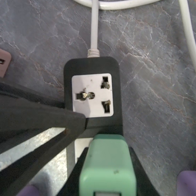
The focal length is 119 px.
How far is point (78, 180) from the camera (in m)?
0.064
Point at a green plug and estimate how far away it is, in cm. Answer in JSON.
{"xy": [107, 167], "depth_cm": 5.5}
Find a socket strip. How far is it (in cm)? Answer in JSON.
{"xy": [91, 66], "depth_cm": 10.2}
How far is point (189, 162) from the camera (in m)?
0.126
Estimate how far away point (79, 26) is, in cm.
13.6
